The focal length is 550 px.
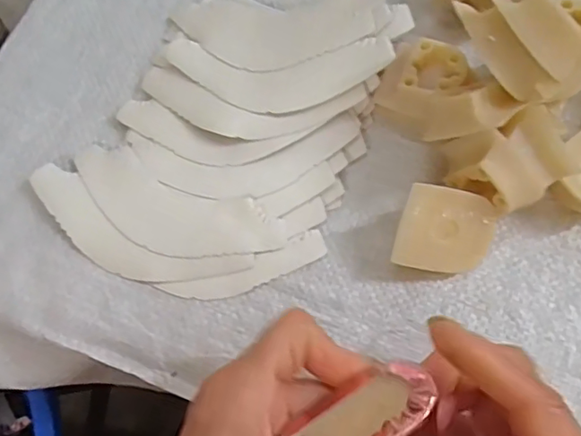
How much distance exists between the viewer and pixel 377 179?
285 mm

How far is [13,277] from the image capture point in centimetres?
26.8

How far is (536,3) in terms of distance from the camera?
0.214 metres

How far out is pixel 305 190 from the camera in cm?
27.6

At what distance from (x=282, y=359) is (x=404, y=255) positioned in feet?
0.289

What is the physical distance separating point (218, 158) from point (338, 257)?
3.09 inches

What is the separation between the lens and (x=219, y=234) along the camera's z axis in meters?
0.269

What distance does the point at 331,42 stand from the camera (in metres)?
0.273

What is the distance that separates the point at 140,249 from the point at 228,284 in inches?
1.84

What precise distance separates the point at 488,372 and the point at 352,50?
0.542ft

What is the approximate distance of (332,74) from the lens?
27.3 centimetres

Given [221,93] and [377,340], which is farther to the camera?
[221,93]

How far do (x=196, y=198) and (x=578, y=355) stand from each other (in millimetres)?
195

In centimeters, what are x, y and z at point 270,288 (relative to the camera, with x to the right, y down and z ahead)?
(-1.0, 3.4, 26.6)

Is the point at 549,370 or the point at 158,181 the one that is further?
the point at 158,181

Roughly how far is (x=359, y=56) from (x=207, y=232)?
11.4 cm

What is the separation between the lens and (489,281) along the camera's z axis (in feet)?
0.868

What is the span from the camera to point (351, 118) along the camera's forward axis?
0.931 ft

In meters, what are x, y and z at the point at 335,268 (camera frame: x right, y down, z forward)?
(0.022, 0.025, 0.268)

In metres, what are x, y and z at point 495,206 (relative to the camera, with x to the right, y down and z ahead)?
(0.092, -0.005, 0.247)

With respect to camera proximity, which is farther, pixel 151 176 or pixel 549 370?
pixel 151 176
